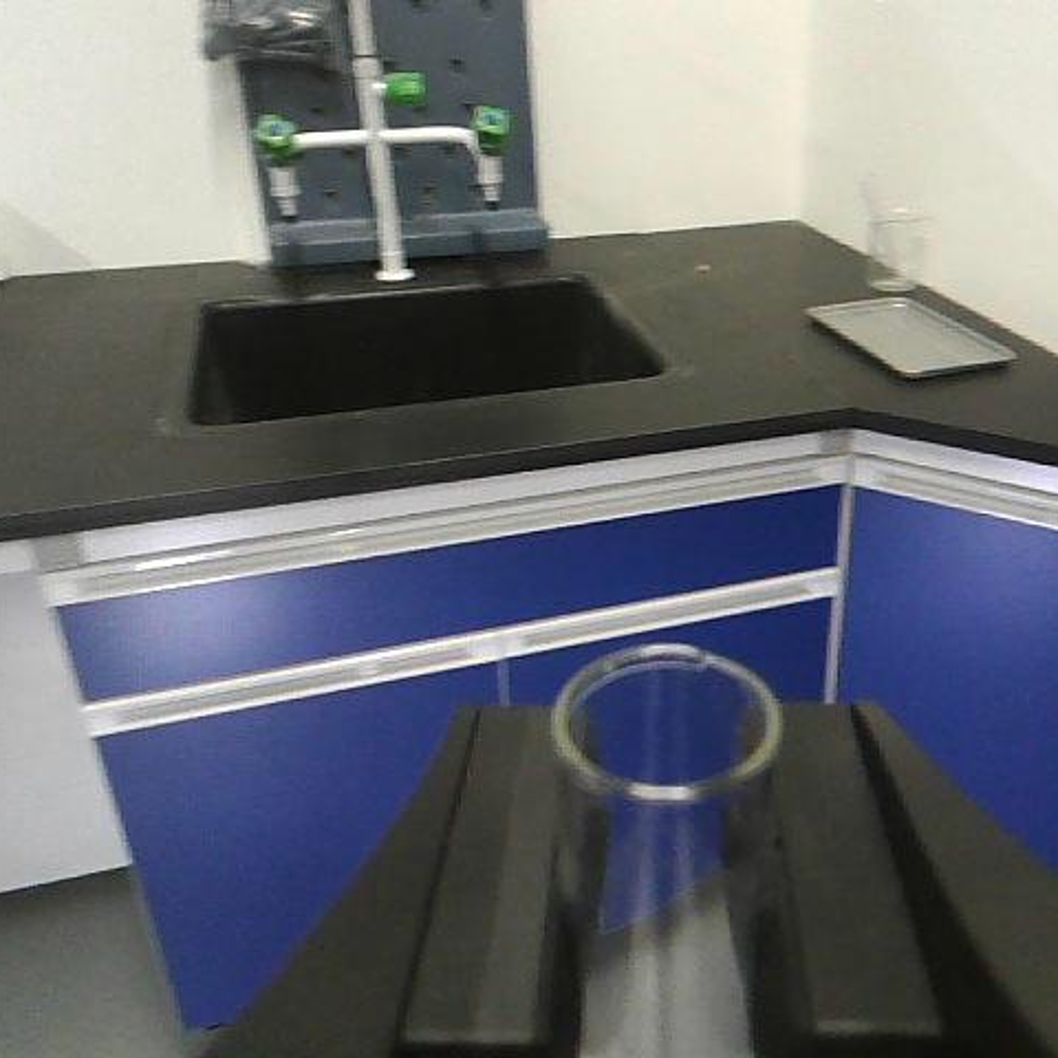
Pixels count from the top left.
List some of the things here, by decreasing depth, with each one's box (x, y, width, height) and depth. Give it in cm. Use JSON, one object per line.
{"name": "clear drinking glass", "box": [866, 207, 62, 86], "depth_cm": 143.2}
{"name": "black sink", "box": [190, 276, 473, 149], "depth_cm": 142.3}
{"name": "gray tray", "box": [807, 298, 209, 81], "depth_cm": 126.4}
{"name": "blue cabinet", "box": [507, 600, 324, 103], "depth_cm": 125.4}
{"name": "white faucet", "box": [253, 0, 256, 282], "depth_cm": 119.5}
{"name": "blue cabinet", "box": [99, 666, 399, 361], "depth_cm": 112.6}
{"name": "blue cabinet", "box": [60, 487, 780, 214], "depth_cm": 100.9}
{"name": "clear drinking glass", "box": [551, 644, 231, 414], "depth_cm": 10.8}

